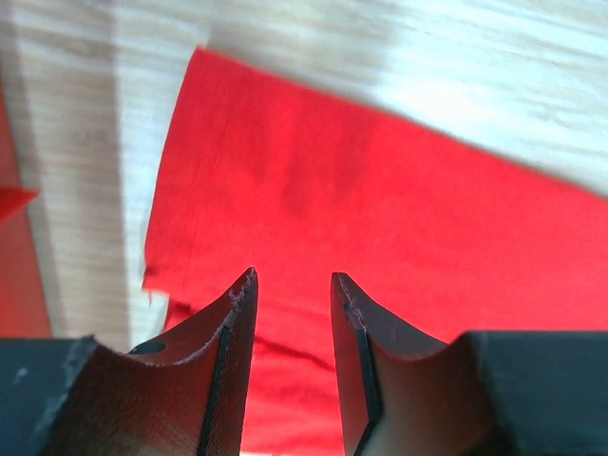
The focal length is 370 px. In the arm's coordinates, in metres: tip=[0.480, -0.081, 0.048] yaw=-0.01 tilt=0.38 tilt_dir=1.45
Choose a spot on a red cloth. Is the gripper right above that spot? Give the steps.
Red cloth: pixel (292, 180)
Where the gripper would land: (294, 239)
Gap right in the image: about 0.000 m
Gap up in the image: about 0.029 m
Image right, in the arm's axes = (cos(yaw), sin(yaw)) = (cos(-0.01), sin(-0.01)) = (1.000, -0.010)
Image up, in the arm's axes = (-sin(yaw), cos(yaw)) = (0.010, 1.000)
Move = gap right * image right + gap up * image up = 0.000 * (1.000, -0.010) + 0.029 * (0.010, 1.000) = (0.000, 0.029) m
New position = tip + move = (0.480, -0.081) + (0.000, 0.029) = (0.480, -0.052) m
Distance to move = sqrt(0.000^2 + 0.029^2) = 0.029 m
Lined up (within 0.02 m)? 0.029 >= 0.02, so no
